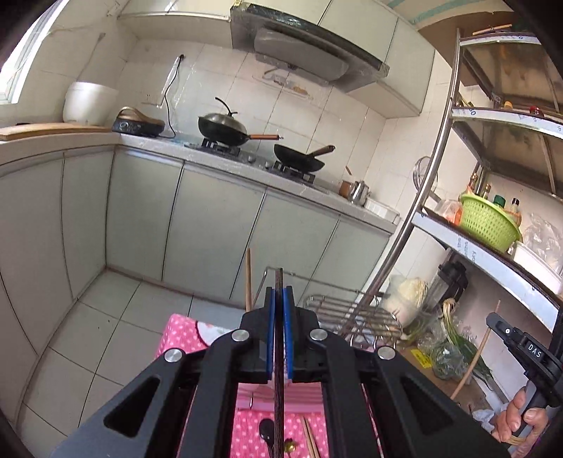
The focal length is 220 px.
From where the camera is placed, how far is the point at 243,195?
3.151ft

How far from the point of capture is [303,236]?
1.091 metres

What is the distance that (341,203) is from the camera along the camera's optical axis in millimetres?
1039

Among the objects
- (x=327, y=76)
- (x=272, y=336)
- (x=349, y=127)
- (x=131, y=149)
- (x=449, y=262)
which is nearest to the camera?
(x=272, y=336)

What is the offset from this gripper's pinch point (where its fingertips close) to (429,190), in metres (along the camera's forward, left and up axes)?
(0.430, -0.477, 0.190)

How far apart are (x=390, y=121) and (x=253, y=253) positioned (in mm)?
1469

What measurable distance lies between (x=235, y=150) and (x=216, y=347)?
1247 millimetres

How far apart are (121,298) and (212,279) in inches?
20.82

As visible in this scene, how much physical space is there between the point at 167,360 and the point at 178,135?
60.74 inches

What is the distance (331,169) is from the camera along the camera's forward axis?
60.71 inches

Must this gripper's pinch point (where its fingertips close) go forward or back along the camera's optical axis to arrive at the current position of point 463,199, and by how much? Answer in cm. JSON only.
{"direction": "forward", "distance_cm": 28.4}

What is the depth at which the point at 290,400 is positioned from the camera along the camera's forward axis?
0.995 ft

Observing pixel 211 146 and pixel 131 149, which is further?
pixel 211 146

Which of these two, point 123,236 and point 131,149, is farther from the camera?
point 123,236

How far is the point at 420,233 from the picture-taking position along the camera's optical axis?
96.8 cm

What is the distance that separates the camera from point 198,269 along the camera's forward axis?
107.2 centimetres

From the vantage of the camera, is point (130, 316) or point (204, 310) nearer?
point (130, 316)

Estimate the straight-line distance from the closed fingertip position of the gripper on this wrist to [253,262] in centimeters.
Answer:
98.9

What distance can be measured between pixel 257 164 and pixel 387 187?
2.892ft

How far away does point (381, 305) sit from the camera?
624 mm

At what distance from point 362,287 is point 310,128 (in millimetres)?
1148

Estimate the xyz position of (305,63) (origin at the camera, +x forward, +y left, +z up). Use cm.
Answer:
(108.1, -17.0, 115.1)

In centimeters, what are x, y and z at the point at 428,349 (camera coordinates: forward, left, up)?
(51.2, -48.2, -35.8)

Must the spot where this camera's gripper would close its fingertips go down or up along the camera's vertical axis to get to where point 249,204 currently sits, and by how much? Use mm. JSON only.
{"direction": "up", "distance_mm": 192}

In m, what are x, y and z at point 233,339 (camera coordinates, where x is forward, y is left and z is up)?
(0.078, 0.018, -0.039)

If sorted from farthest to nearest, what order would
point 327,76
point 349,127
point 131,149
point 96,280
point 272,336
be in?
point 349,127 → point 327,76 → point 96,280 → point 131,149 → point 272,336

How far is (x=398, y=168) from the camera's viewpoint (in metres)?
1.231
